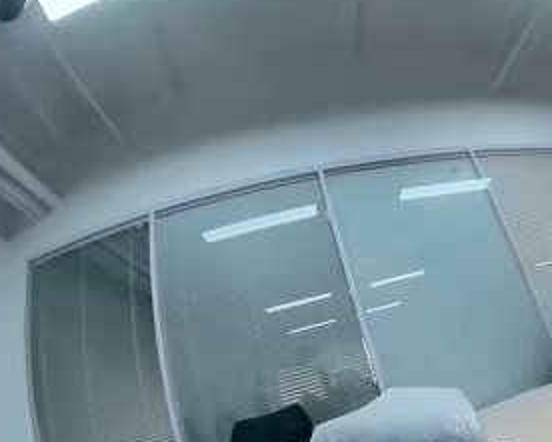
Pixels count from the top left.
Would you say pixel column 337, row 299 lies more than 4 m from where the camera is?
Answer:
No.
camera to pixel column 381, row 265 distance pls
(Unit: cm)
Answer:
Roughly 160 cm.
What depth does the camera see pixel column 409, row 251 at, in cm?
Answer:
Roughly 161 cm.
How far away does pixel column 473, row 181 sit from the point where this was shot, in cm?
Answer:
Roughly 178 cm.
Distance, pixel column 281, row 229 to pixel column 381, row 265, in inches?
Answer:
Roughly 24 in.
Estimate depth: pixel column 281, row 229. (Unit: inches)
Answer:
Roughly 72 in.
